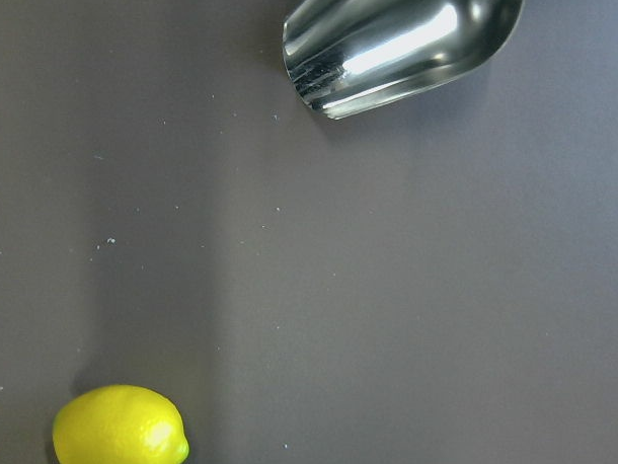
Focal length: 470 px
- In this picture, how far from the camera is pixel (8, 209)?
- about 325 millimeters
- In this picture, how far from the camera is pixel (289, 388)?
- about 352 millimeters
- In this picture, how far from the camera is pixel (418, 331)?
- about 347 millimeters
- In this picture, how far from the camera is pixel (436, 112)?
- about 321 millimeters
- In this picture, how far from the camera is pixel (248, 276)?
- about 337 millimeters
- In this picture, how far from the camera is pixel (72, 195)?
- about 324 millimeters
